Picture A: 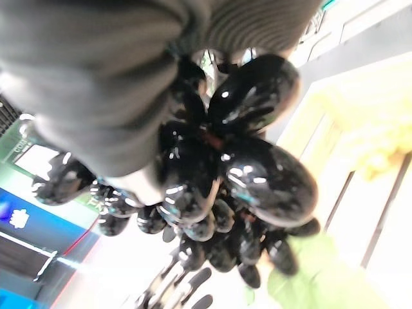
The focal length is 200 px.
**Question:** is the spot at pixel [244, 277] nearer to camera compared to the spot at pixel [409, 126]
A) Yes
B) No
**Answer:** A

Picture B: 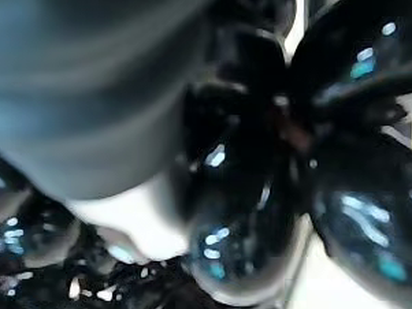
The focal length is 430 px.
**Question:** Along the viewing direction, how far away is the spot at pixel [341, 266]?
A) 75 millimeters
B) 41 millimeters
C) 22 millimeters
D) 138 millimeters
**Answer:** A

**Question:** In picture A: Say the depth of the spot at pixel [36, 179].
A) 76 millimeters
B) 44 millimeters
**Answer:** A

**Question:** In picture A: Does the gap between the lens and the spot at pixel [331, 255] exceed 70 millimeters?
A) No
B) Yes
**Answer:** B

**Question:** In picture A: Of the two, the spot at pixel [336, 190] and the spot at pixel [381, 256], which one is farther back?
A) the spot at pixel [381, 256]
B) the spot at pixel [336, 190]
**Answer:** B

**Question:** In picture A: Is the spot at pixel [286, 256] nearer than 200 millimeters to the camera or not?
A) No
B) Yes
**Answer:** B

